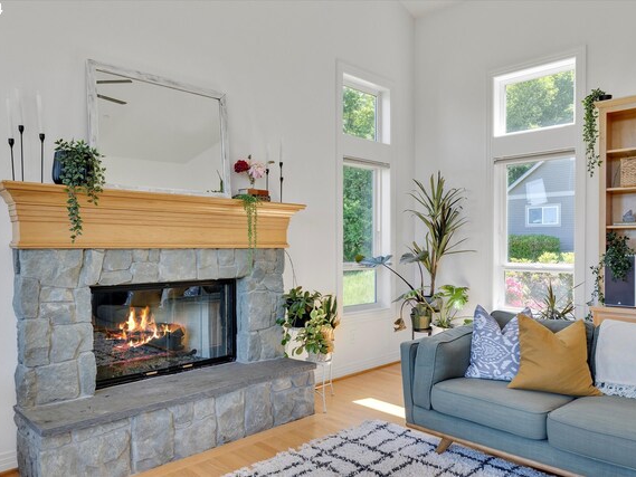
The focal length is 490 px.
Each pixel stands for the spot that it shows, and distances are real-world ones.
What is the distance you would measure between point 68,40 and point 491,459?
11.4 ft

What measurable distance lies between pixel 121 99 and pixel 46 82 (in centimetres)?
43

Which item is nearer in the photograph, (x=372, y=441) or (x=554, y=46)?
(x=372, y=441)

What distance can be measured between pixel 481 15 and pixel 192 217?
3.67 m

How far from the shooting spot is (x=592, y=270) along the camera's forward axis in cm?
406

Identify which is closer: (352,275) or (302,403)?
(302,403)

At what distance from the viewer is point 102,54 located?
9.90 ft

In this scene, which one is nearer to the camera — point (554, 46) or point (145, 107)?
point (145, 107)

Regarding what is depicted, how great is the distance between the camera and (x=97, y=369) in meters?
3.04

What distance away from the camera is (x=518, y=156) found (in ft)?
15.6

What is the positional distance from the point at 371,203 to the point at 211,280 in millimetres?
2158

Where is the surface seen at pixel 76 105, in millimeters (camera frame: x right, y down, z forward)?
(-1442, -794, 2915)

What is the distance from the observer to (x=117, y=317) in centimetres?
317

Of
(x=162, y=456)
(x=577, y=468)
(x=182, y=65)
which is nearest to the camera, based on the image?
(x=577, y=468)

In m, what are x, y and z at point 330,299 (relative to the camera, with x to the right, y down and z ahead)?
(0.10, 0.49, 3.93)

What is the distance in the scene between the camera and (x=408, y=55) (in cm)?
541

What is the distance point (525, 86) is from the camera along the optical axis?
4813 mm

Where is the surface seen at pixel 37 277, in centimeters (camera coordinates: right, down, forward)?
(-154, 21, 267)

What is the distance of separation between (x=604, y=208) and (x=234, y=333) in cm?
302

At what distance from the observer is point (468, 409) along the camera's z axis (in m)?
2.65

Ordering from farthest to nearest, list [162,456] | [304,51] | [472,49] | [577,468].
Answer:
[472,49]
[304,51]
[162,456]
[577,468]

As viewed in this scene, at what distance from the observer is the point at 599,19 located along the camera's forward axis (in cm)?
421

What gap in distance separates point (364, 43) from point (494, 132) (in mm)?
1557
